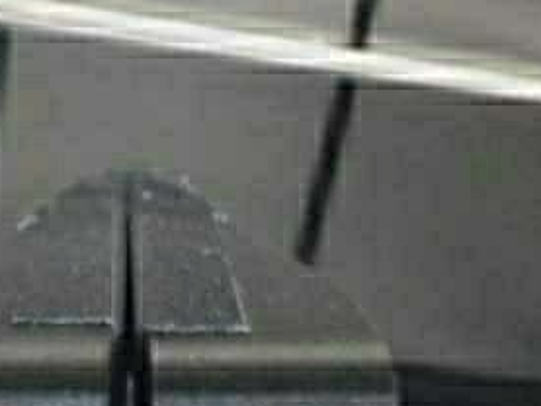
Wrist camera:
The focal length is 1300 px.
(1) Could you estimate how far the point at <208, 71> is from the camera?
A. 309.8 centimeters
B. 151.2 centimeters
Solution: B
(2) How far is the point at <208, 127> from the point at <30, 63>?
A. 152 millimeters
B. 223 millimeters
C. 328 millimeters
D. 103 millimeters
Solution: B
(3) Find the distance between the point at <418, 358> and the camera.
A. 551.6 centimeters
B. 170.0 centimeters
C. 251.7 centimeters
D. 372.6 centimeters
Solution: B
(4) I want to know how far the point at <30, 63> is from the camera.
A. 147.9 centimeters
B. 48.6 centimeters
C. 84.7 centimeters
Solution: A
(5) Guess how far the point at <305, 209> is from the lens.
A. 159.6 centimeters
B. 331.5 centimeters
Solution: A
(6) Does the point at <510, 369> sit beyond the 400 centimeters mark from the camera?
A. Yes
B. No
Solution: B
